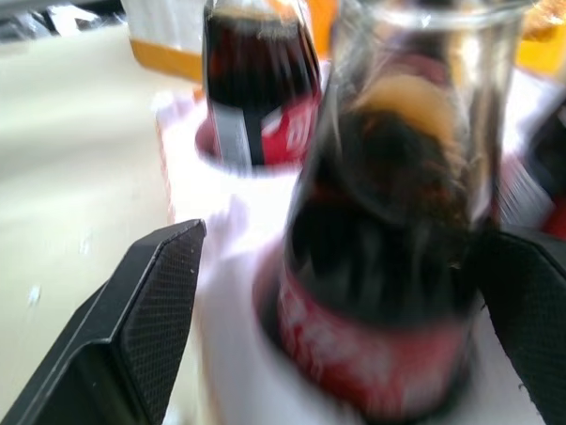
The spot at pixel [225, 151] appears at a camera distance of 15.7 cm.
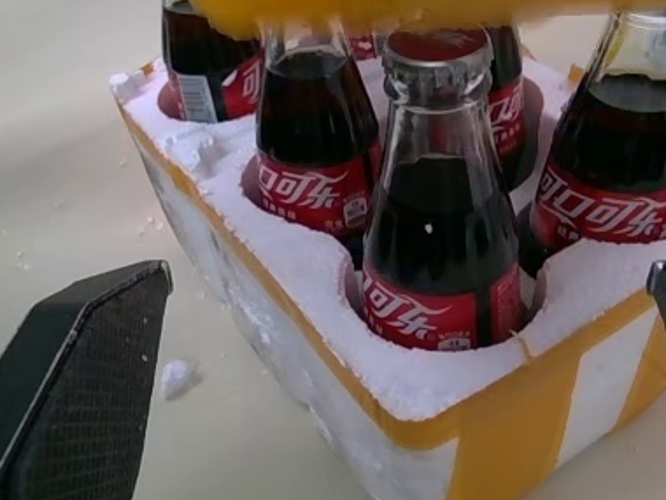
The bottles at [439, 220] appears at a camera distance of 19.0 cm.
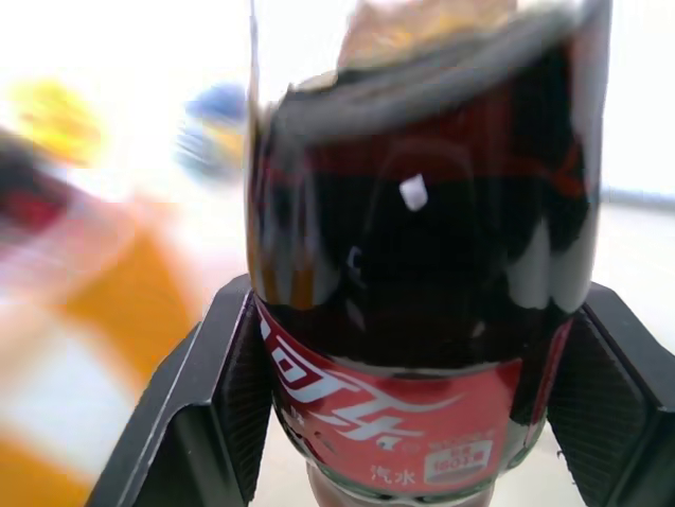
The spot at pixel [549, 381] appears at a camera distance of 6.4 cm.
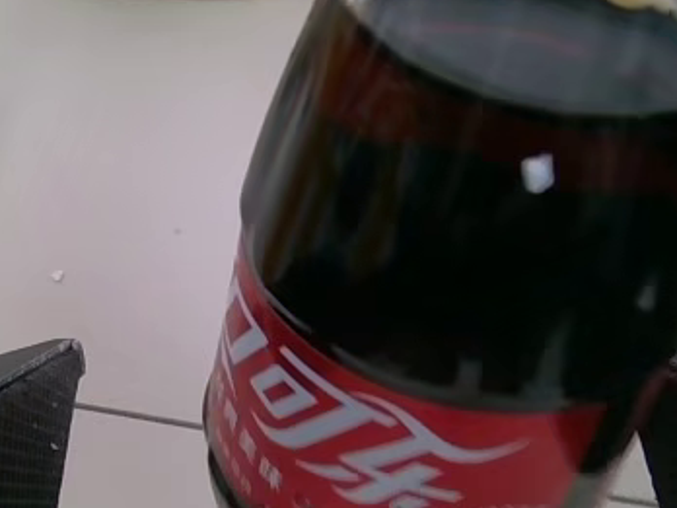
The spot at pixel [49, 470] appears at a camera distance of 8.1 cm.
